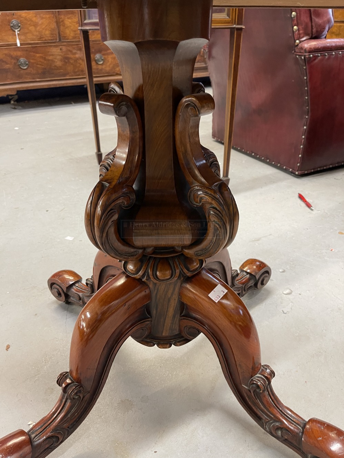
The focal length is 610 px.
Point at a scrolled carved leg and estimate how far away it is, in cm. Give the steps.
Position in the image: (250, 276)
Edges: (231, 288), (268, 265)
Span in the image = sqrt((268 - 231)^2 + (288 - 265)^2) = 44 px
True span: about 12.4 cm
Distance from the camera = focal length * true span / span in the image = 610 * 12.4 / 44 = 171.9 cm
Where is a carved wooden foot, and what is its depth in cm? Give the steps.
Position in the image: (75, 286)
Edges: (53, 295), (119, 264)
Span in the image = sqrt((119 - 53)^2 + (295 - 264)^2) = 73 px
True span: about 20.3 cm
Distance from the camera = focal length * true span / span in the image = 610 * 20.3 / 73 = 169.6 cm
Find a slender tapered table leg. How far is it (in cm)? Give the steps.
Position in the image: (231, 87)
Edges: (224, 181), (238, 8)
Span in the image = sqrt((238 - 224)^2 + (181 - 8)^2) = 174 px
True span: about 66.8 cm
Distance from the camera = focal length * true span / span in the image = 610 * 66.8 / 174 = 234.2 cm
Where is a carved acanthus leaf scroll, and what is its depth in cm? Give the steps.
Position in the image: (116, 179)
Edges: (108, 253), (119, 88)
Span in the image = sqrt((119 - 108)^2 + (253 - 88)^2) = 165 px
True span: about 34.2 cm
Distance from the camera = focal length * true span / span in the image = 610 * 34.2 / 165 = 126.4 cm
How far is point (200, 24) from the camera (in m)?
1.191
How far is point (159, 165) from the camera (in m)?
1.300
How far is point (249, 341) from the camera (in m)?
1.350
